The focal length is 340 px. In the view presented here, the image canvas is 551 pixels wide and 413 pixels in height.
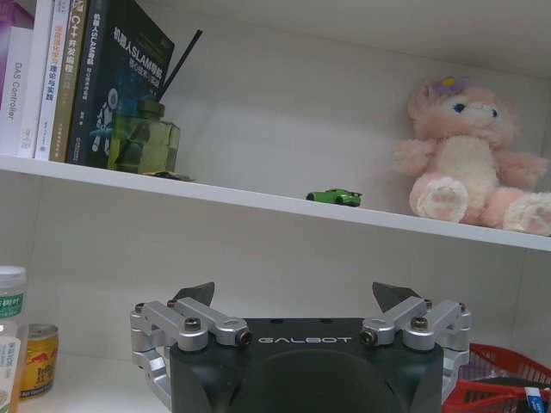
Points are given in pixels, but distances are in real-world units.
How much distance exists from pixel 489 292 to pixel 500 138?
1.058 feet

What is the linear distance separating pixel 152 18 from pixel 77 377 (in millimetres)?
647

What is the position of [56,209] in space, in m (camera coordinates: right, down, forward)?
(-0.407, -0.003, 0.624)

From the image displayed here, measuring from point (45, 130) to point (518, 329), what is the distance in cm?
89.6

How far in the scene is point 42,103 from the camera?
17.25 inches

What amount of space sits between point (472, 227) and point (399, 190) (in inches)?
9.70

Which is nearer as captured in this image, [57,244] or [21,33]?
[21,33]

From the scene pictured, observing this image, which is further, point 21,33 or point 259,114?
point 259,114

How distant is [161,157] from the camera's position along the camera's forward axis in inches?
20.11

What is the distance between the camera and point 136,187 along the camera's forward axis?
400 millimetres

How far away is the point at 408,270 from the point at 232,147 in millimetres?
424

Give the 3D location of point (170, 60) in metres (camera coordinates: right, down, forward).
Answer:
(-0.196, -0.281, 0.629)

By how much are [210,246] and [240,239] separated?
5.9 cm

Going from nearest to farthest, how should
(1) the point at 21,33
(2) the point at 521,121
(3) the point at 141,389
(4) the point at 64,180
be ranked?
1. (1) the point at 21,33
2. (3) the point at 141,389
3. (4) the point at 64,180
4. (2) the point at 521,121

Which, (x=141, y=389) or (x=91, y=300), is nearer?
(x=141, y=389)

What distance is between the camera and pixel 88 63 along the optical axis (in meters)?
0.441

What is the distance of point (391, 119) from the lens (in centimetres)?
66.2

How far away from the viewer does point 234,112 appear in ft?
2.104

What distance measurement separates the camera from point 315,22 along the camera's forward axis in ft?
1.967

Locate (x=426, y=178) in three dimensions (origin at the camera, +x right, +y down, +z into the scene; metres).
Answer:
(0.221, -0.048, 0.497)

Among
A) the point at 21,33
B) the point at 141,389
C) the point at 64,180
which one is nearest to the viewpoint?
the point at 21,33

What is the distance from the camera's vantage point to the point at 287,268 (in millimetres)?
660

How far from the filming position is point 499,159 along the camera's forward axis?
22.27 inches
